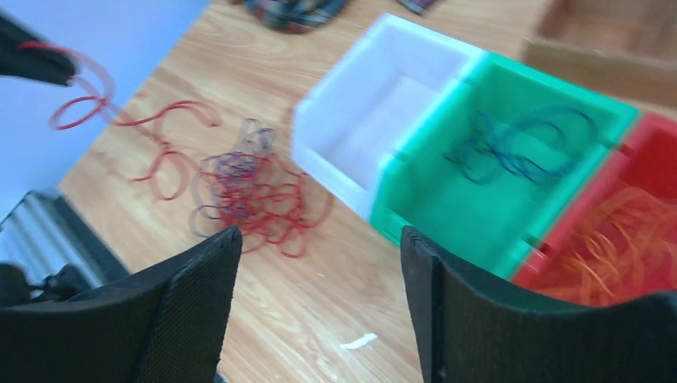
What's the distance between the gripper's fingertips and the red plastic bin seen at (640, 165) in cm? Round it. 27 cm
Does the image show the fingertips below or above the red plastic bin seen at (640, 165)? below
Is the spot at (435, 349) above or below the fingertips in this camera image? below
